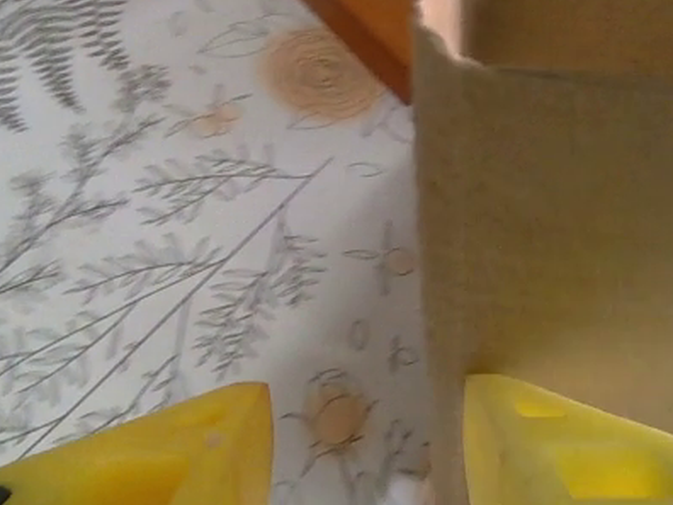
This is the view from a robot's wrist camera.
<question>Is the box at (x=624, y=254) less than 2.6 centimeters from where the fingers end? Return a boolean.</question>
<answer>False</answer>
